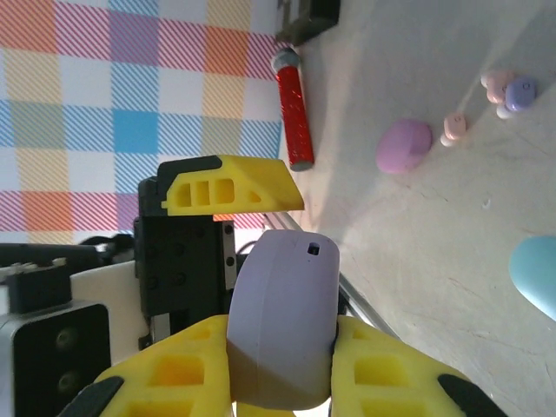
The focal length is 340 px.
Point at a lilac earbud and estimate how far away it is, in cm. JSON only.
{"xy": [520, 93], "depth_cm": 21.9}
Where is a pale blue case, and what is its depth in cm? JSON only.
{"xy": [535, 273], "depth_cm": 19.6}
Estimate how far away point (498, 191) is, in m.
0.246
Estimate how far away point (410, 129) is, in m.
0.305
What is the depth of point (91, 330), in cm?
14.9
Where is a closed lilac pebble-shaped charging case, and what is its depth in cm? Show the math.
Location: (286, 321)
Edges: (229, 314), (335, 324)
Apparent span = √((335 − 229)² + (324 − 314)²) = 106 px
Real span ≈ 2.6 cm
Depth = focal length × real span / apparent span = 340 × 2.6 / 106 = 8.3 cm
